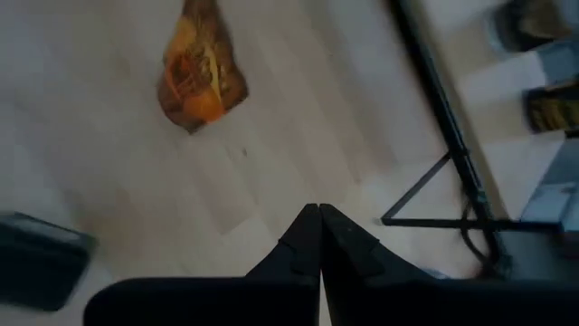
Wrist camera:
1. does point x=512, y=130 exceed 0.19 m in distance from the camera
Yep.
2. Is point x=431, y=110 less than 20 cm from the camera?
Nope.
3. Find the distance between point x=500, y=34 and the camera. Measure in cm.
Approx. 27.1 cm.
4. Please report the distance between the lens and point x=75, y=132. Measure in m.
Approx. 0.214 m.
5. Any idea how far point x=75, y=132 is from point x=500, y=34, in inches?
Approx. 14.6 in.
